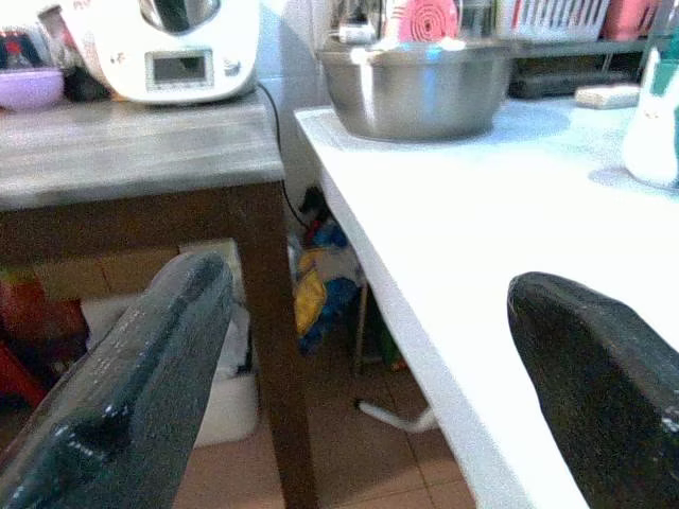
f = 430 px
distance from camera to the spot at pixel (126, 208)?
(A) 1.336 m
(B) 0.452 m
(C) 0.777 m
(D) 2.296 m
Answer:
(B) 0.452 m
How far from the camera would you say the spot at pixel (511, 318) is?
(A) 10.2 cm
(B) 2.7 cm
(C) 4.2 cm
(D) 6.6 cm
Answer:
(A) 10.2 cm
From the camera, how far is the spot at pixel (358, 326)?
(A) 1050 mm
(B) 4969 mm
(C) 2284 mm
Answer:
(A) 1050 mm
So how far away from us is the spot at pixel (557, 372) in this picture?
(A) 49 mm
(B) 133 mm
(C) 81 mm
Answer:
(C) 81 mm
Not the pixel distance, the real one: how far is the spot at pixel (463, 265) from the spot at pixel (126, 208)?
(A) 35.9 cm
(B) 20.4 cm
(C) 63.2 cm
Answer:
(A) 35.9 cm
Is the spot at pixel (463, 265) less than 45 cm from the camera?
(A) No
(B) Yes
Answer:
(B) Yes
